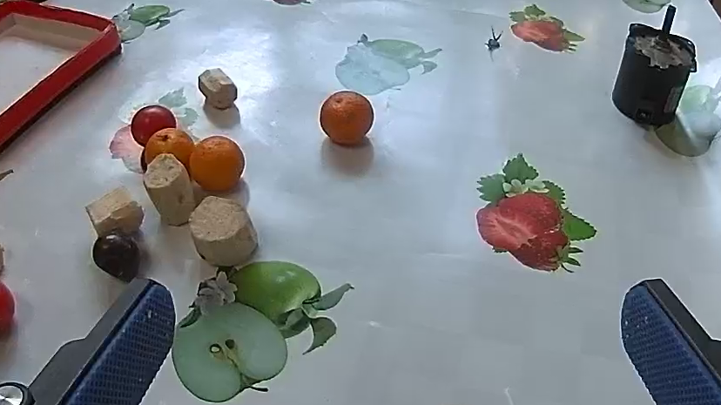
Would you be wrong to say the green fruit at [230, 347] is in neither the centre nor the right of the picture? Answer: no
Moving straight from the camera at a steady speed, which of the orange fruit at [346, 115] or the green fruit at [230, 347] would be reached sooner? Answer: the green fruit
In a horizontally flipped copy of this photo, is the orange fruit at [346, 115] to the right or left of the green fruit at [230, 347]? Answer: left
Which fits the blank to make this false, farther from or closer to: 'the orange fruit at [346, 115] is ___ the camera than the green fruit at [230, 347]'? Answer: closer to
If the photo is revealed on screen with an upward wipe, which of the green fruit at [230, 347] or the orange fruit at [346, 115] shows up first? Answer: the green fruit
